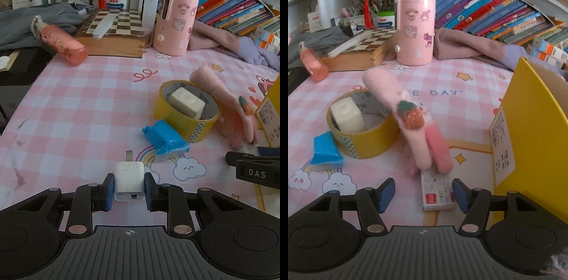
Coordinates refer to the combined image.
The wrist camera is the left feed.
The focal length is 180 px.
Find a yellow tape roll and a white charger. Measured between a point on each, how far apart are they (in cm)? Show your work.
Yellow tape roll: at (185, 114), depth ≈ 20.8 cm
White charger: at (129, 180), depth ≈ 13.2 cm
Gap across the image ≈ 8.8 cm
Depth gap = 20.8 − 13.2 = 7.6 cm
Straight-line distance = √(gap across the image² + depth gap²) = √(8.8² + 7.6²) = 11.6 cm
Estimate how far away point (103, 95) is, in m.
0.273
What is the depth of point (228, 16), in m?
0.475
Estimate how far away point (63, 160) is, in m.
0.199
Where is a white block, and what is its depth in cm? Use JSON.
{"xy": [186, 101], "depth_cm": 20.5}
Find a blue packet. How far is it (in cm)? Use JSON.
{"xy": [165, 140], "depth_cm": 20.2}
